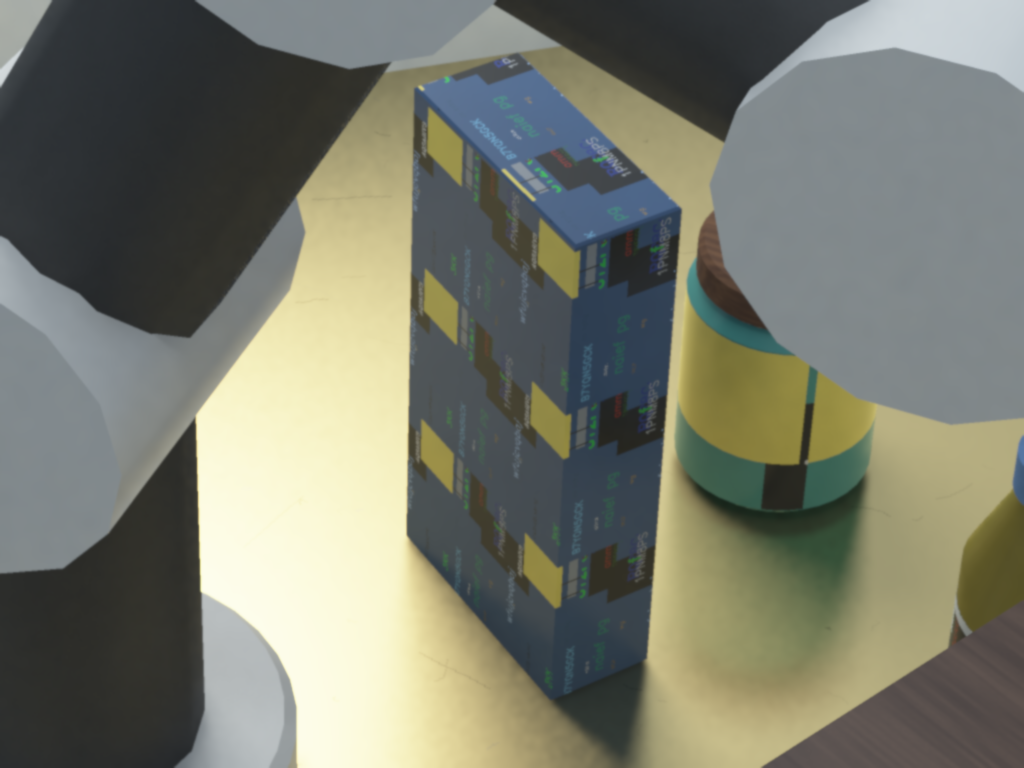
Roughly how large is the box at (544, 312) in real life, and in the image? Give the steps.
Physical size ≈ 19.9 cm
Opposite edges: (537, 685), (549, 82)
Apparent size = √((549 - 537)² + (685 - 82)²) = 603 px
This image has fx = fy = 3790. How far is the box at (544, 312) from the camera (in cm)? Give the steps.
Depth = focal length × physical size / apparent size = 3790 × 19.9 / 603 = 125.1 cm
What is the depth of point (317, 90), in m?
0.925
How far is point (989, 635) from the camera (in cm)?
61.5
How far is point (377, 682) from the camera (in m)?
1.217
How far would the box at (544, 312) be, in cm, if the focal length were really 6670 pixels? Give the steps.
Depth = focal length × physical size / apparent size = 6670 × 19.9 / 603 = 220.1 cm
